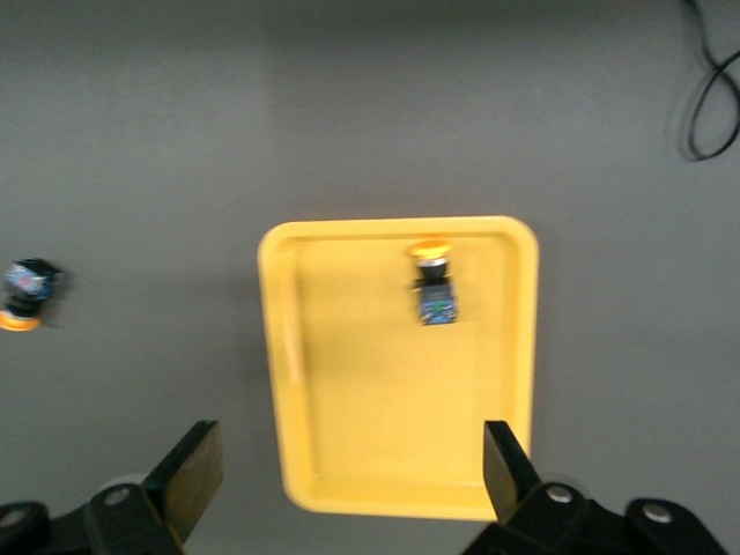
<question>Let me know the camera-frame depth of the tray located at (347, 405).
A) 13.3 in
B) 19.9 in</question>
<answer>B) 19.9 in</answer>
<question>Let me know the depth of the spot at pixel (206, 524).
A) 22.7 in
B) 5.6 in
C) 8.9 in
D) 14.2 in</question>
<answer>A) 22.7 in</answer>
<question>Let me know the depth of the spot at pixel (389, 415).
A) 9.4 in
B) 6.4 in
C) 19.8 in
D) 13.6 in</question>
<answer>C) 19.8 in</answer>
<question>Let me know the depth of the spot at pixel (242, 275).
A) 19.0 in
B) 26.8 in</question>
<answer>A) 19.0 in</answer>
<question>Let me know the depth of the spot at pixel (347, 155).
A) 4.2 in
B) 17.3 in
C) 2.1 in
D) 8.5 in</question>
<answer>B) 17.3 in</answer>
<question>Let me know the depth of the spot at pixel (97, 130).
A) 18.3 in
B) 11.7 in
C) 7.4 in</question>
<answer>A) 18.3 in</answer>
